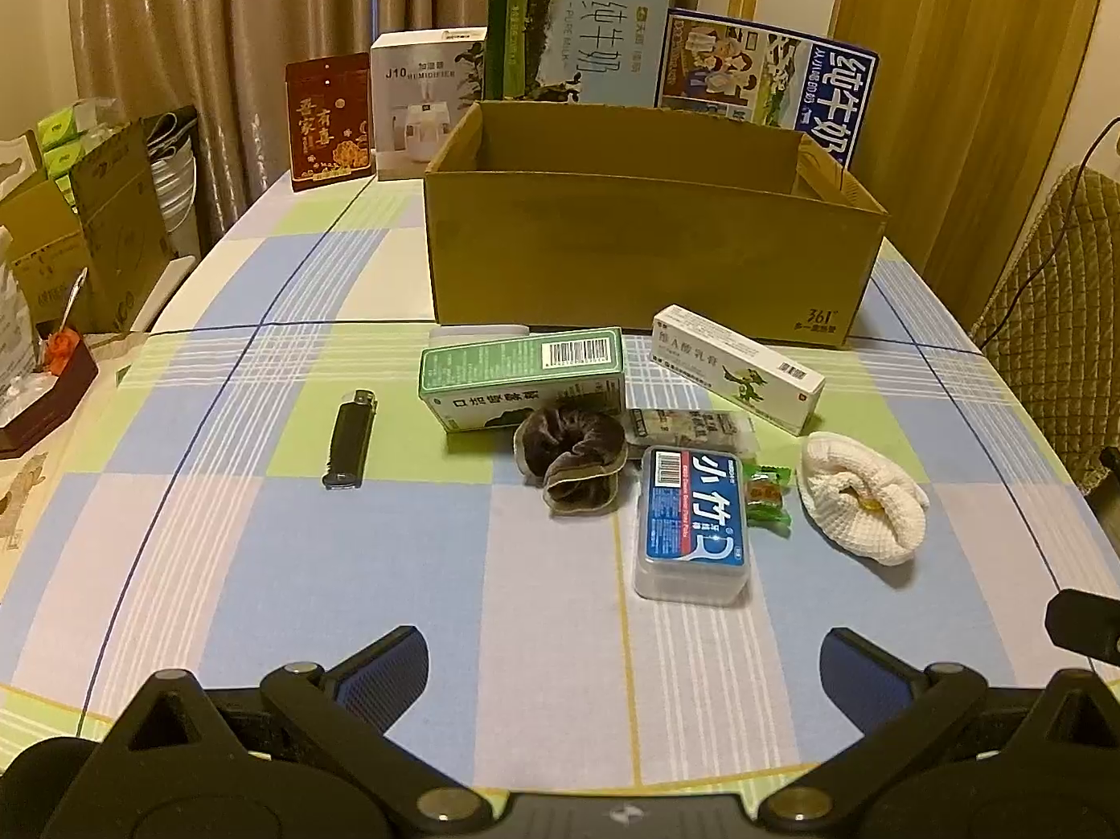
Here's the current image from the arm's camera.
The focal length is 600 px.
(1) What would you say the width of the white toothpaste box at [741, 370] is?
A: 2.8 cm
B: 1.7 cm
C: 4.4 cm
D: 1.1 cm
Solution: C: 4.4 cm
(2) The green box at [477, 384] — how long is it?
A: 11.2 cm
B: 20.3 cm
Solution: A: 11.2 cm
(3) Quick check: how far is the black lighter at [352, 427] from the white knitted cloth at [862, 501]?
A: 127.0 cm
B: 62.3 cm
C: 15.0 cm
D: 30.5 cm
Solution: D: 30.5 cm
(4) What distance separates the white knitted cloth from the camera?
A: 106.6 cm
B: 31.2 cm
C: 57.7 cm
Solution: B: 31.2 cm
(5) For this image, determine the depth of the white toothpaste box at [741, 370].
A: 82.6 cm
B: 39.0 cm
Solution: B: 39.0 cm
